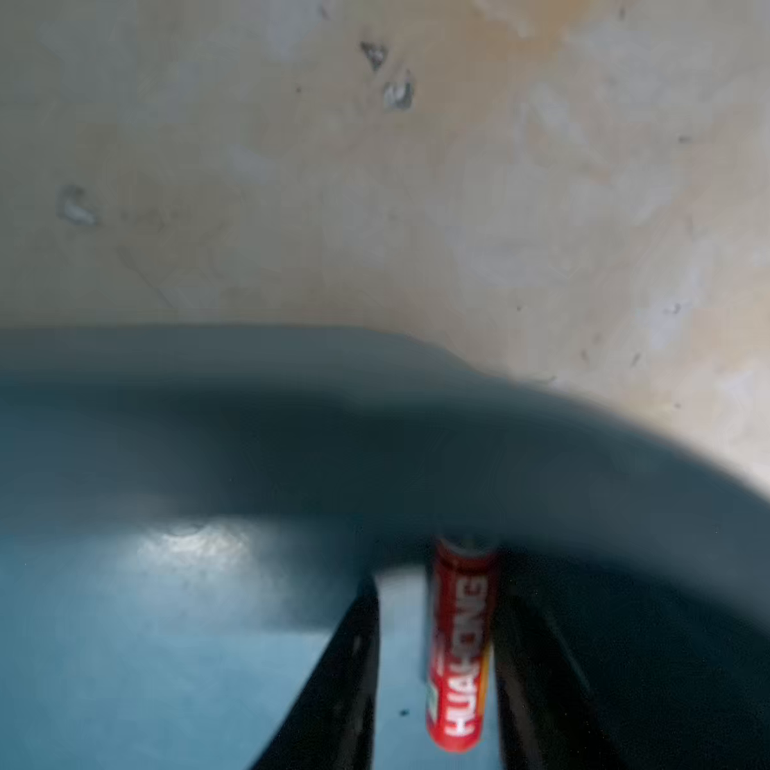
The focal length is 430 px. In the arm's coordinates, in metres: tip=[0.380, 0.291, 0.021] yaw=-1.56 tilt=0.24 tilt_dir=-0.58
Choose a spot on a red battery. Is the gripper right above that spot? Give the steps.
Red battery: at (459, 646)
Where the gripper would land: (437, 628)
Offset right in the picture ≈ 0.003 m
Offset up in the picture ≈ 0.003 m
Picture right, in the arm's axes = (cos(yaw), sin(yaw)) = (cos(-1.56), sin(-1.56)) = (0.011, -1.000)
Picture up, in the arm's axes = (-sin(yaw), cos(yaw)) = (1.000, 0.011)
Move = offset right · picture right + offset up · picture up = 0.003 · (0.011, -1.000) + 0.003 · (1.000, 0.011) = (0.003, -0.003) m
Target = tip + move = (0.380, 0.291) + (0.003, -0.003) = (0.383, 0.288) m
Distance to move = √(0.003² + (-0.003)²) = 0.004 m
Lined up (within 0.02 m)? 0.004 < 0.02, so yes
